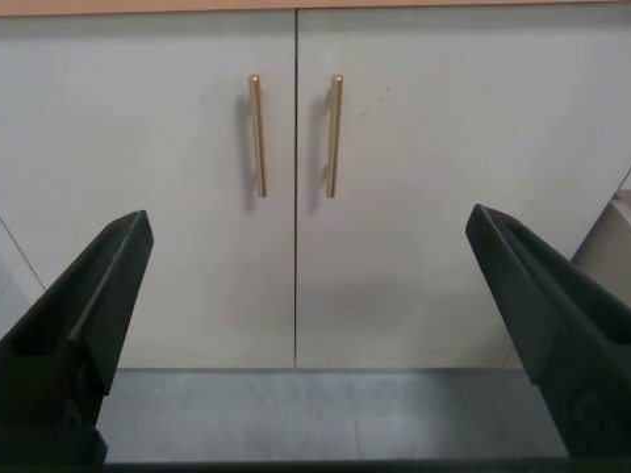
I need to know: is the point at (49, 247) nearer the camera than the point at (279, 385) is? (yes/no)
yes
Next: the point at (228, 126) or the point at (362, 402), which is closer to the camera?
the point at (228, 126)
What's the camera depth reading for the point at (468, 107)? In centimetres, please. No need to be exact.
45 cm
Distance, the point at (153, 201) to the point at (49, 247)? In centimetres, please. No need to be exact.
17 cm
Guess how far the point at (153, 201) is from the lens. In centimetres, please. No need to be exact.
49 cm
